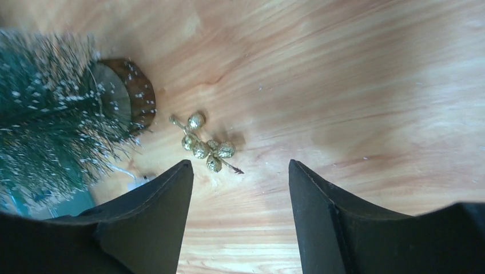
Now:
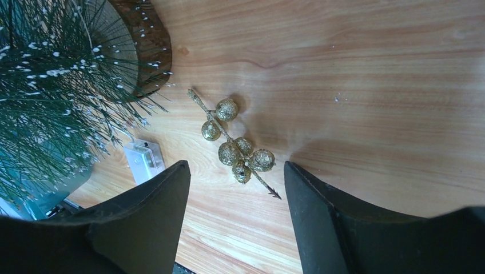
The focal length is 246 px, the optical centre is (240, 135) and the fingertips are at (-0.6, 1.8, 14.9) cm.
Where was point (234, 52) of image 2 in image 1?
[193, 80]
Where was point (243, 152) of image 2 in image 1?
[213, 148]
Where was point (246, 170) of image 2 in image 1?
[216, 161]
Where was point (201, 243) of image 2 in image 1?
[205, 269]
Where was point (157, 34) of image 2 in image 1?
[142, 83]
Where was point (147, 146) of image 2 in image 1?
[146, 178]
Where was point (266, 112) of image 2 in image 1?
[222, 115]
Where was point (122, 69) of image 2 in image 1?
[119, 110]
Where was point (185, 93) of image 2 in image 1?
[167, 122]
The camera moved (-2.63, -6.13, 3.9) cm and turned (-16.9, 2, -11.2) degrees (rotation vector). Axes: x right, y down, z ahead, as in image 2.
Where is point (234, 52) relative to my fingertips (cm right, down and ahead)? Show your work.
In image 1: (193, 80)
Lens distortion: small
Corrected for the turn = (193, 80) rotated by (16.9, -2, 11.2) degrees = (198, -15)
Parallax in y = -15 - 52 = -67 px
Pixels from centre = -15 - 135 = -150 px
Depth = (focal length * move down - pixels from centre * move ahead) / parallax = (246 * (-6.13) - (-150) * 3.9) / (-67) = (-1507.98 - (-585)) / (-67) = -922.98 / (-67) = 13.8 cm
Right of the camera = (x - centre x) * depth / focal length = (234 - 240) * 13.8 / 246 = -0.3 cm
Down from the camera = (y - centre y) * depth / focal length = (52 - 135) * 13.8 / 246 = -4.7 cm
Offset = (right, down, depth) - fingertips = (-0.3, -4.7, 13.8) - (-0.6, 1.8, 14.9) = (0.3, -6.5, -1.1) cm
Is that point where the fingertips would close? no
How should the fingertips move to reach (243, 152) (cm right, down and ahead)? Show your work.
In image 1: (213, 148)
Lens distortion: small
Corrected for the turn = (213, 148) rotated by (16.9, -2, 11.2) degrees = (208, 68)
Parallax in y = 68 - 152 = -84 px
Pixels from centre = 68 - 135 = -67 px
Depth = (focal length * move down - pixels from centre * move ahead) / parallax = (246 * (-6.13) - (-67) * 3.9) / (-84) = (-1507.98 - (-261.3)) / (-84) = -1246.68 / (-84) = 14.8 cm
Right of the camera = (x - centre x) * depth / focal length = (243 - 240) * 14.8 / 246 = 0.2 cm
Down from the camera = (y - centre y) * depth / focal length = (152 - 135) * 14.8 / 246 = 1.0 cm
Offset = (right, down, depth) - fingertips = (0.2, 1.0, 14.8) - (-0.6, 1.8, 14.9) = (0.8, -0.8, -0.1) cm
Is that point where the fingertips would close? maybe
